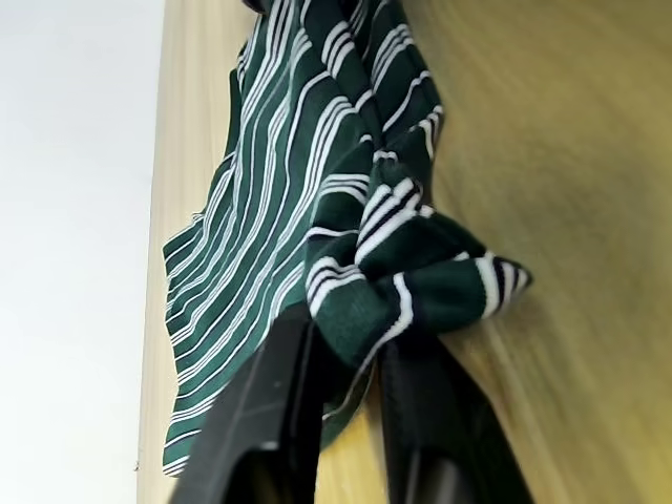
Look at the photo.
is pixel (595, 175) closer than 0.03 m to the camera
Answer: no
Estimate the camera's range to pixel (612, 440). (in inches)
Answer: roughly 2.4 in
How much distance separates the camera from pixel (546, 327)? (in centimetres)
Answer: roughly 7.0 cm
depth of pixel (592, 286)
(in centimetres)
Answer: roughly 6.5 cm
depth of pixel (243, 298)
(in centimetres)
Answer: roughly 18.9 cm
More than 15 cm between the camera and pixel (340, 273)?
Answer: no
